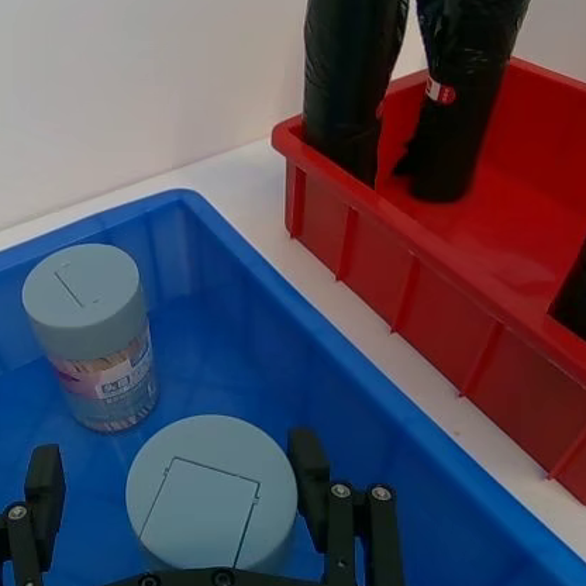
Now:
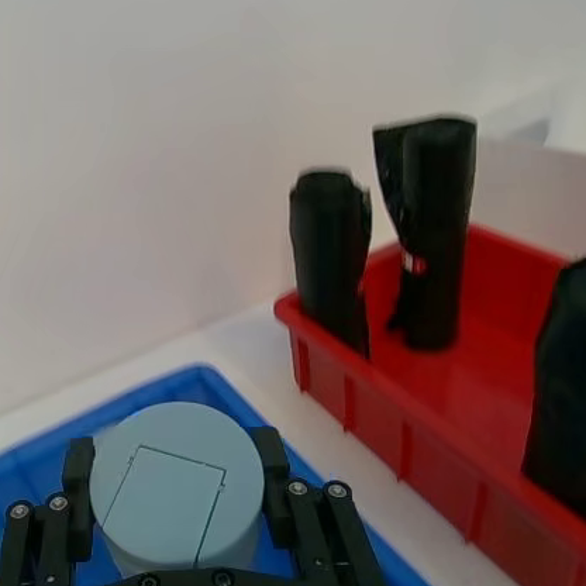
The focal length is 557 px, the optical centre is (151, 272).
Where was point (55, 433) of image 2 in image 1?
[7, 255]
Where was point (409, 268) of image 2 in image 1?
[434, 98]
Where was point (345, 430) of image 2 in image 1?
[337, 279]
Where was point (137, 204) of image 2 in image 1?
[118, 1]
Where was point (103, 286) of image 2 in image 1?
[73, 104]
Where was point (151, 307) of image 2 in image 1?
[128, 136]
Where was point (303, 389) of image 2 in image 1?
[293, 235]
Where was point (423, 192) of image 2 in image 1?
out of view
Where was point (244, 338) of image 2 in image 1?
[231, 180]
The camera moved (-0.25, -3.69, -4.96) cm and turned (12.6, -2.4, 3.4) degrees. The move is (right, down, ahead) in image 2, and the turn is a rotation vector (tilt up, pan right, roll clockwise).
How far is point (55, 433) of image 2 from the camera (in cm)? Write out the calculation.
Same point in image 1: (7, 255)
Lens distortion: small
With the camera's turn undone = (7, 255) rotated by (-12.6, 2.4, -3.4) degrees = (32, 386)
Shift in y = 386 - 433 = -47 px
Pixels from centre = 386 - 272 = 114 px
Depth = (focal length * move down - pixels from centre * move ahead) / shift = (557 * (-3.69) - 114 * (-4.96)) / (-47) = (-2055.33 - (-565.44)) / (-47) = -1489.89 / (-47) = 31.7 cm
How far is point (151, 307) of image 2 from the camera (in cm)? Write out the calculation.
Same point in image 1: (128, 136)
Lens distortion: small
With the camera's turn undone = (128, 136) rotated by (-12.6, 2.4, -3.4) degrees = (148, 262)
Shift in y = 262 - 307 = -45 px
Pixels from centre = 262 - 272 = -10 px
Depth = (focal length * move down - pixels from centre * move ahead) / shift = (557 * (-3.69) - (-10) * (-4.96)) / (-45) = (-2055.33 - 49.6) / (-45) = -2104.93 / (-45) = 46.8 cm
